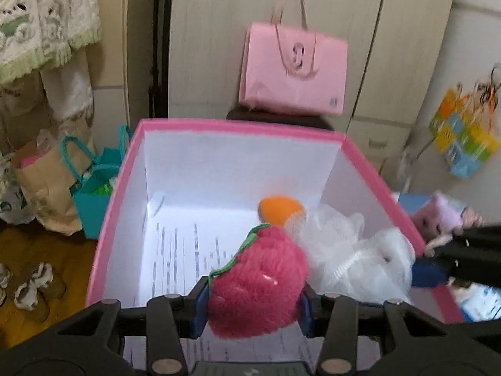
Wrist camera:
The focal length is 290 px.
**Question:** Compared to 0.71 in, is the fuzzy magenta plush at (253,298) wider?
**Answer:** yes

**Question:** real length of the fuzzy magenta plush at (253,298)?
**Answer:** It comes to about 2 in.

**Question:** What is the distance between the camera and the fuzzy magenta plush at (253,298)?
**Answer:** It's about 5 in away.

